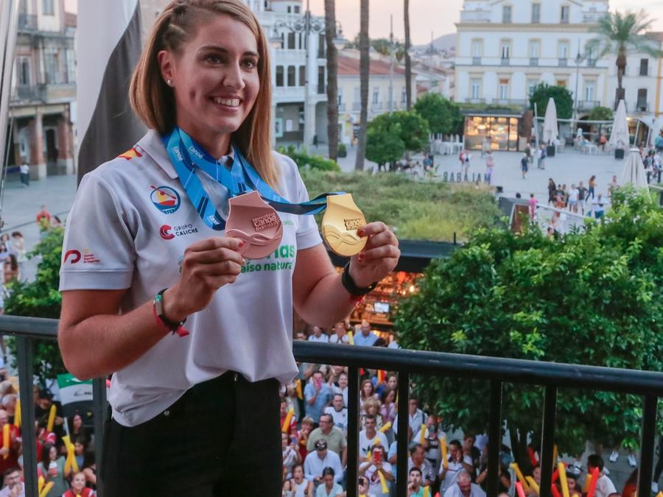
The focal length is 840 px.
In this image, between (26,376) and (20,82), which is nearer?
(26,376)

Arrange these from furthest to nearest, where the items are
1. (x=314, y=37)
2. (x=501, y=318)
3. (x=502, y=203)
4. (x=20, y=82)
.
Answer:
(x=314, y=37), (x=20, y=82), (x=502, y=203), (x=501, y=318)

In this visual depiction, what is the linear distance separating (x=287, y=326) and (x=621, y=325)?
307 inches

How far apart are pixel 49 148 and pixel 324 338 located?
3235 centimetres

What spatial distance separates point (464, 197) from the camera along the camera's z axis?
20.9 m

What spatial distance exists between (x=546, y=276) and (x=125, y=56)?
6946 millimetres

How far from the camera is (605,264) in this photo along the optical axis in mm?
9076

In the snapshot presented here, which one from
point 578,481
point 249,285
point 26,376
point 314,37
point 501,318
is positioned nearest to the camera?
point 249,285

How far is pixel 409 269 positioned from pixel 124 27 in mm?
11174

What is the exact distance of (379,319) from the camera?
13.2 metres

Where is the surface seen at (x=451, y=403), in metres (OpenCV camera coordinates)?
(1.17, 1.51, 8.07)

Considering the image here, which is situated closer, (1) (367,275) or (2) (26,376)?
(1) (367,275)

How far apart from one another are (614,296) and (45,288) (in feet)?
20.8

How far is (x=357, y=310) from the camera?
12.8 meters

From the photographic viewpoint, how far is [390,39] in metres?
63.9

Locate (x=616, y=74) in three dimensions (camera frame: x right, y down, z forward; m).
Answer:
(21.69, -13.25, 63.06)

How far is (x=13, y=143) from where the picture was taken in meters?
36.6

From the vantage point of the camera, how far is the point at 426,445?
646 centimetres

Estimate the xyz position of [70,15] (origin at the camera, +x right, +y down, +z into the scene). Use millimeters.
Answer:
(-11599, -10348, 37597)

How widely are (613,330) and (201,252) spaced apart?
25.7 feet

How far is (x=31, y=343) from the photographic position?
2.04m

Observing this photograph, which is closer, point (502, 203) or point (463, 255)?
point (463, 255)

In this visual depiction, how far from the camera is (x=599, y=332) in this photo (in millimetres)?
8499
